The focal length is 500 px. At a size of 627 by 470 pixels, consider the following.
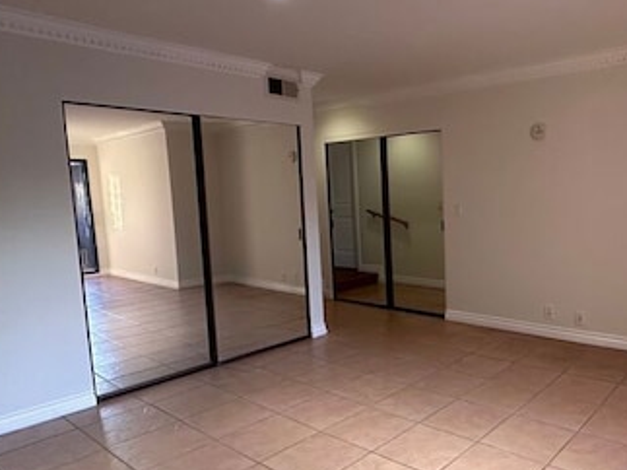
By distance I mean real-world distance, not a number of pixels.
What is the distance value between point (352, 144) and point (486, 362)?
4.27 meters

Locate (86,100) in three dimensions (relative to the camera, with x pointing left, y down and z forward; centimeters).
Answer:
(139, -87, 377)

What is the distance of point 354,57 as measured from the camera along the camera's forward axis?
412 cm

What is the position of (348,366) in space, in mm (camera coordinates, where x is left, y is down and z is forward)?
(-332, 1078, 4096)

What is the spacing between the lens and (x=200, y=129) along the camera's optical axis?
4.34 metres

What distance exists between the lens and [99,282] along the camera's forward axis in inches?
207

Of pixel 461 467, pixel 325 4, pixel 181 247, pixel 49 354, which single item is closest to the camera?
pixel 461 467

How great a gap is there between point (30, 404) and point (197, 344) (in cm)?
144

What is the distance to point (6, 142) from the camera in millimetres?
3514

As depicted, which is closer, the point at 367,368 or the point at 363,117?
the point at 367,368

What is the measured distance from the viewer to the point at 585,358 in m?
3.62

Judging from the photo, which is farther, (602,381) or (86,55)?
(86,55)

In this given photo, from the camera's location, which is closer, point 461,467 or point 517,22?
point 461,467

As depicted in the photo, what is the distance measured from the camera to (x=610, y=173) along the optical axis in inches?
144

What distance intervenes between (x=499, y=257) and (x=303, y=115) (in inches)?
90.8

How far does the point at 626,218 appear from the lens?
359 centimetres

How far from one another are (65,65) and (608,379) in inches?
165

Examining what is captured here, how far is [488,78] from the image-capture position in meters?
4.48

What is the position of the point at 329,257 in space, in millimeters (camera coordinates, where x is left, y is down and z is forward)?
(-287, 300, 6587)

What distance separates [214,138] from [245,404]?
252cm

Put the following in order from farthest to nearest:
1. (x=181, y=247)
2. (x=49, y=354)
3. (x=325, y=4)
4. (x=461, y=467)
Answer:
(x=181, y=247), (x=49, y=354), (x=325, y=4), (x=461, y=467)

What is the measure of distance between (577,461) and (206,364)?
10.1 ft

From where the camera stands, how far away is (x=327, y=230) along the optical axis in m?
6.55
